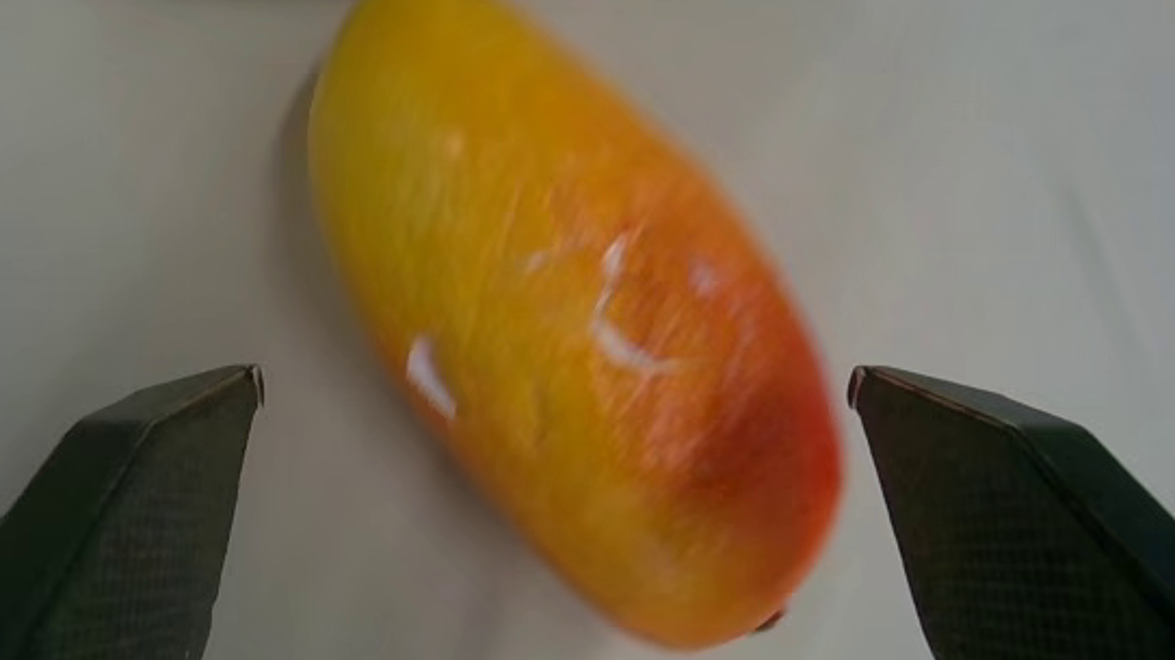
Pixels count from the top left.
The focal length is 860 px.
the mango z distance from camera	4.3 in
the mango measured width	2.1 in
